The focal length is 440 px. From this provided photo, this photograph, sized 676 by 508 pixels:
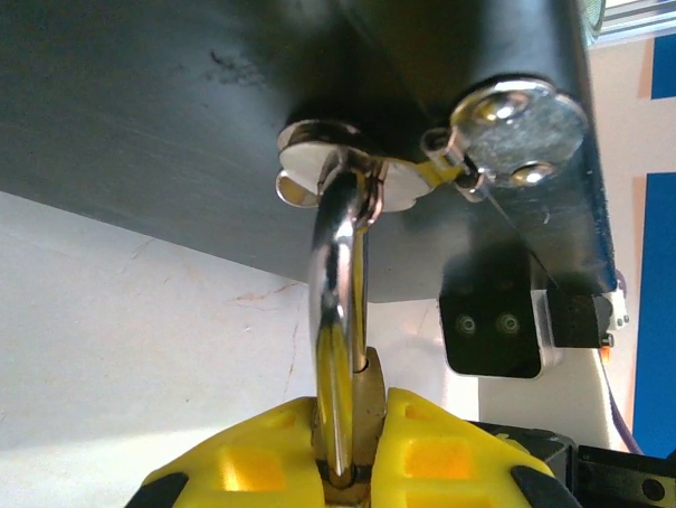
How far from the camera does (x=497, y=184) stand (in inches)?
2.87

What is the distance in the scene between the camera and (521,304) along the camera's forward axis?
0.162 m

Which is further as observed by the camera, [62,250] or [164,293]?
[164,293]

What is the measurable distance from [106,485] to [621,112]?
2.451ft

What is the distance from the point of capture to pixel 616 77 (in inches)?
25.38

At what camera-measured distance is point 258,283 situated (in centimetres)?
16.6

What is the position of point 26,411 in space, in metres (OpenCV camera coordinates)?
(-0.074, 0.037, 0.103)

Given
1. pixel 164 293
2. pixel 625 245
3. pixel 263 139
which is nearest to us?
pixel 263 139

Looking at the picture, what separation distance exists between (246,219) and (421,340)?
21.4cm

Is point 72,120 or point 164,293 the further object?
point 164,293

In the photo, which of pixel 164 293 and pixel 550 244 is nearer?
pixel 550 244

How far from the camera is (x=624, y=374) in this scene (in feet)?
1.805

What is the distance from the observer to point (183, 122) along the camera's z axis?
0.225 ft

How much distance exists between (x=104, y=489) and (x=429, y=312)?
226 mm

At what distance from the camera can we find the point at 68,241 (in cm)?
11.0

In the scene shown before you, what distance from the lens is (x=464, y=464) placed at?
0.230 feet

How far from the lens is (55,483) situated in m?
0.109

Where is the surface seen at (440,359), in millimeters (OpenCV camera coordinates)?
(77, 79, 327)

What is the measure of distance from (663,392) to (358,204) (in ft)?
2.072

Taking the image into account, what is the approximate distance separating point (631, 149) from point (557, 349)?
58.5 cm

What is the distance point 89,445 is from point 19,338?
1.40 inches

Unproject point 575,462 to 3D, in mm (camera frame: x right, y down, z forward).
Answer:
(81, 71, 147)

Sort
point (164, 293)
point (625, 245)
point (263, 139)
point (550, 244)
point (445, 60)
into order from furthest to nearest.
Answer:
point (625, 245) > point (164, 293) > point (550, 244) > point (263, 139) > point (445, 60)
